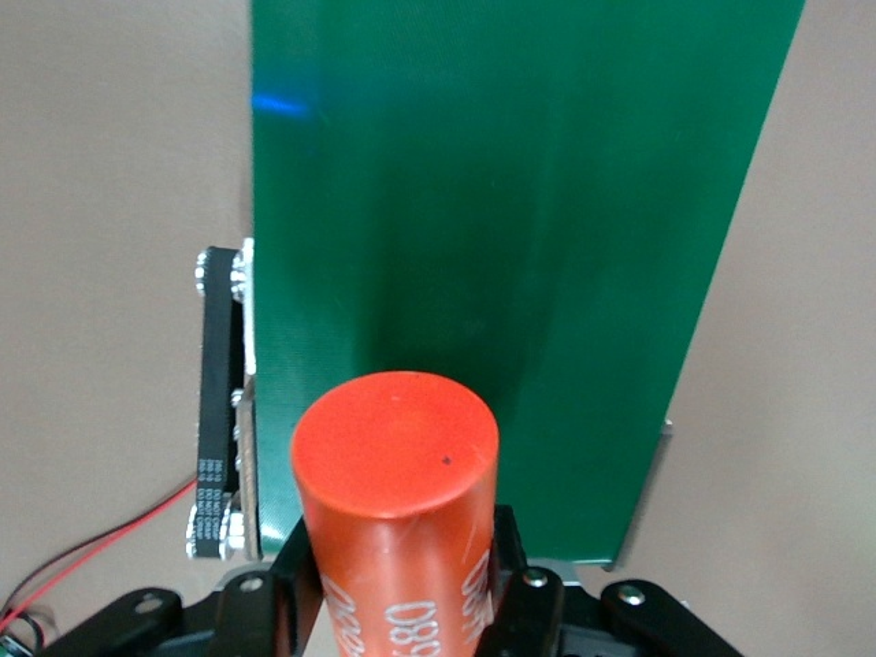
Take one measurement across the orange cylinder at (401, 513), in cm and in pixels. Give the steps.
Physical span: about 4.1 cm
Opposite edges: (304, 513), (493, 513)
Apparent span = 493 - 304 = 189 px
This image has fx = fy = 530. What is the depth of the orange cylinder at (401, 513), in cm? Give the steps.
Distance = focal length * physical span / apparent span = 530 * 4.1 / 189 = 11.5 cm
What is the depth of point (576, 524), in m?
0.215
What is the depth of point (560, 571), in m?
0.162
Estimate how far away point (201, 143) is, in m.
0.212
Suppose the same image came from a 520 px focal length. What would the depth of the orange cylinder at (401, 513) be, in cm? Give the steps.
Distance = focal length * physical span / apparent span = 520 * 4.1 / 189 = 11.3 cm
